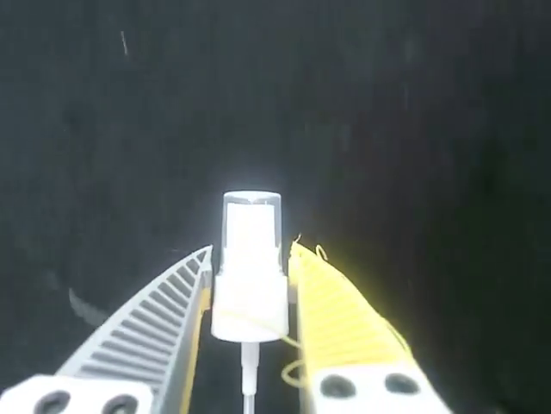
From the viewpoint of this photo, the point at (84, 202) is 0.126 metres away.
Looking through the camera, the point at (371, 96) is about 0.116 metres away.
As far as I can tell, the point at (442, 88) is 0.114 metres from the camera.
From where the picture was taken, the point at (532, 397) is about 0.128 metres away.
In camera coordinates, the point at (467, 318) has a depth of 0.125 metres.
The z-distance from the camera to the point at (529, 372) is 0.127 metres.
